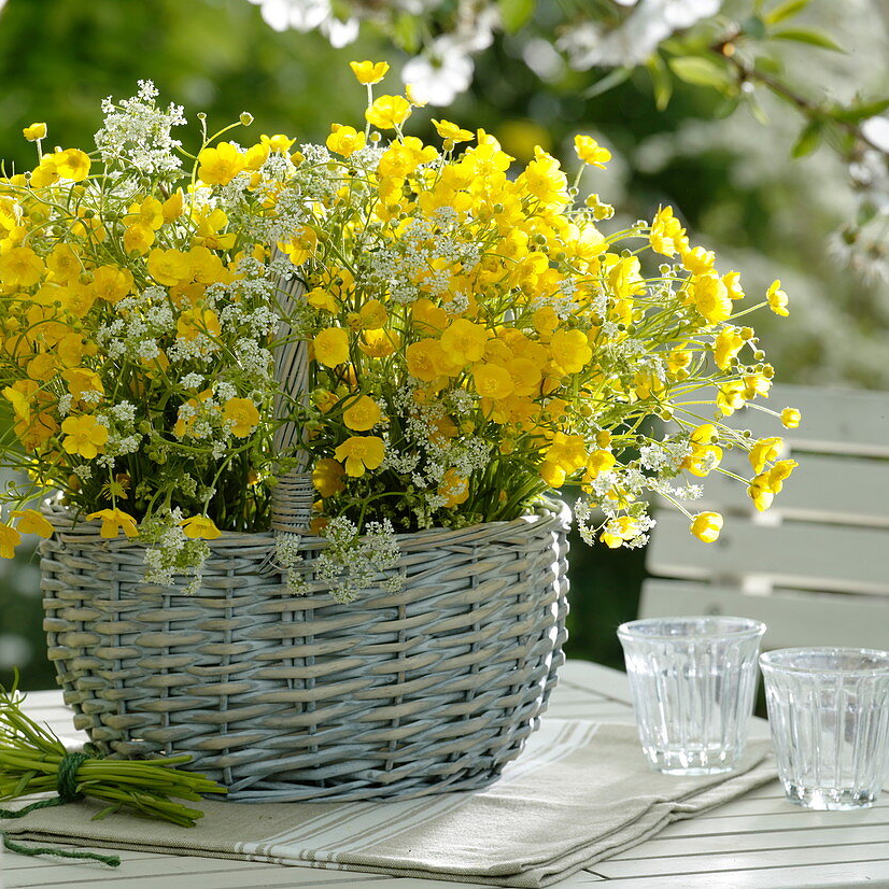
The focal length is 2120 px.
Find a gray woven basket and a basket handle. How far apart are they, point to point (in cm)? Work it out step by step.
Gray woven basket: at (315, 661), depth ≈ 119.2 cm
Basket handle: at (292, 394), depth ≈ 118.2 cm
Difference in the image plane ≈ 15.0 cm
Depth difference = 119.2 - 118.2 = 1.0 cm
Distance = sqrt(difference in the image plane^2 + depth difference^2) = sqrt(15.0^2 + 1.0^2) = 15.0 cm
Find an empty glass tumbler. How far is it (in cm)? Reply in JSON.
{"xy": [692, 689], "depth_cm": 129.3}
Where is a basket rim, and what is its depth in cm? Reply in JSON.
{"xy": [237, 540], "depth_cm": 117.2}
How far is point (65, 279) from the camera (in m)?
1.154
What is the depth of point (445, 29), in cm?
99.6
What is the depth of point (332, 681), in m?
1.195
